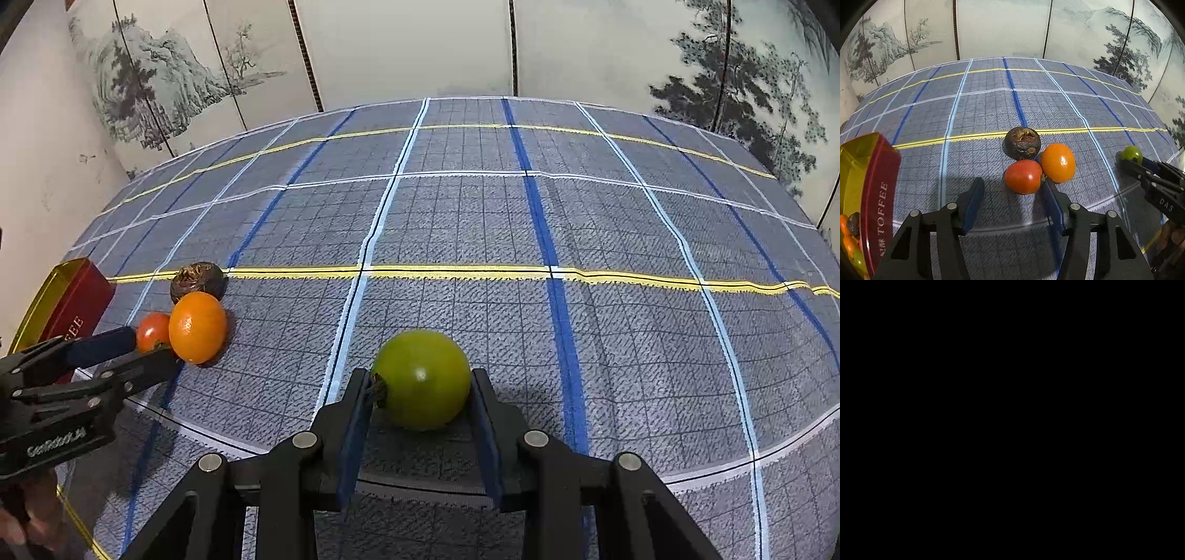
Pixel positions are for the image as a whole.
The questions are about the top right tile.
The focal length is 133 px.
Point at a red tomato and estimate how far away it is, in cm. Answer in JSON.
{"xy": [1023, 176], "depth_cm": 10.6}
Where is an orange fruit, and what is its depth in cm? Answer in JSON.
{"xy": [1058, 162], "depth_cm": 11.3}
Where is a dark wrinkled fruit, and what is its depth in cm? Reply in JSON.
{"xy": [1022, 143], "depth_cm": 13.1}
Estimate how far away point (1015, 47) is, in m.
0.59
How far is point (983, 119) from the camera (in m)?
0.18
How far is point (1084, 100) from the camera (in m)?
0.24
